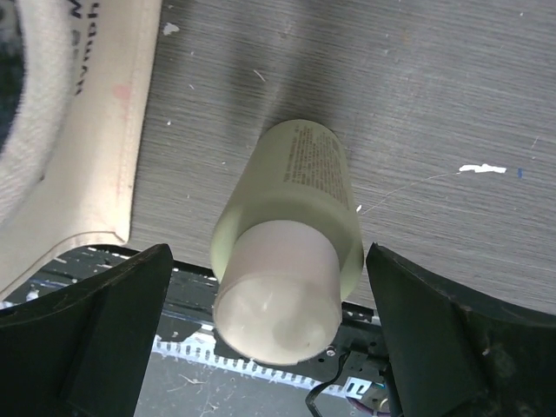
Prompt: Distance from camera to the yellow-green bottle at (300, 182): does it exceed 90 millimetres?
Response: yes

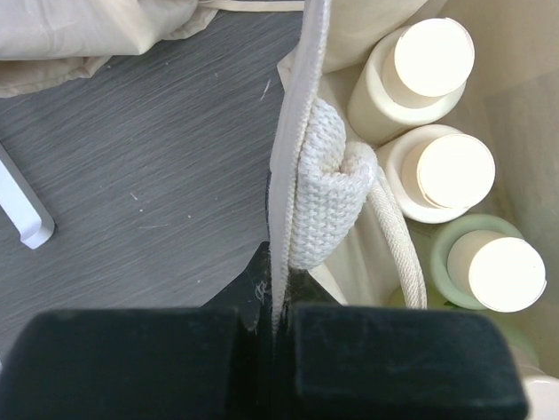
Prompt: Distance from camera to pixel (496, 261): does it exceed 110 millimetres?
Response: yes

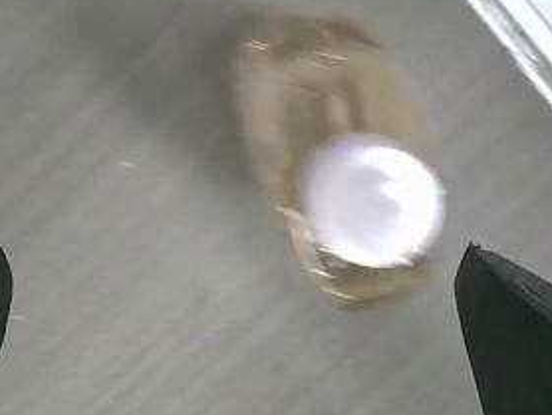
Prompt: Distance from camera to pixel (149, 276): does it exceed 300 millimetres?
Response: yes

